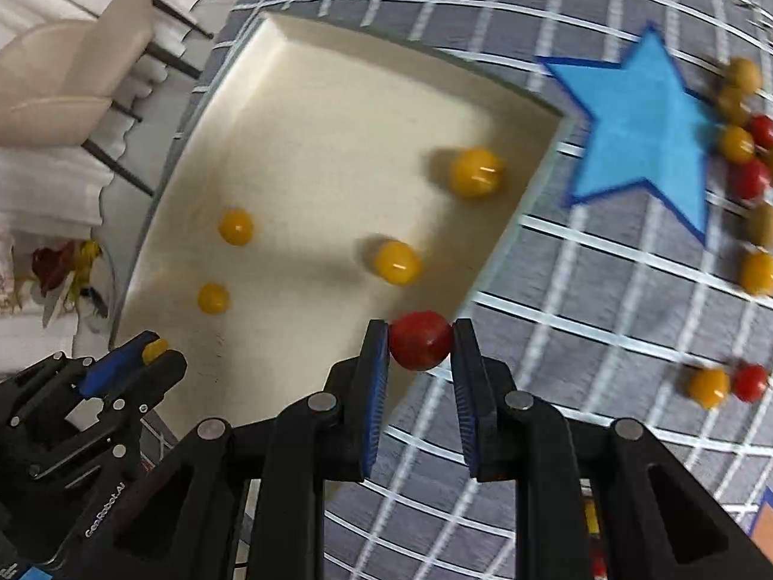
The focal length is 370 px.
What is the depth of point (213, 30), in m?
1.055
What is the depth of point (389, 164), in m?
0.198
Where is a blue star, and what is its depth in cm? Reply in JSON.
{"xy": [650, 132], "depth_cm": 16.4}
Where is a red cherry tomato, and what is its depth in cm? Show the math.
Location: (421, 337)
Opposite edges: (420, 311), (420, 370)
Span in pixels = 370 - 311 = 59 px
Real span ≈ 2.0 cm
Depth = focal length × real span / span in pixels = 370 × 2.0 / 59 = 12.5 cm
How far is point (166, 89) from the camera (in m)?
1.088
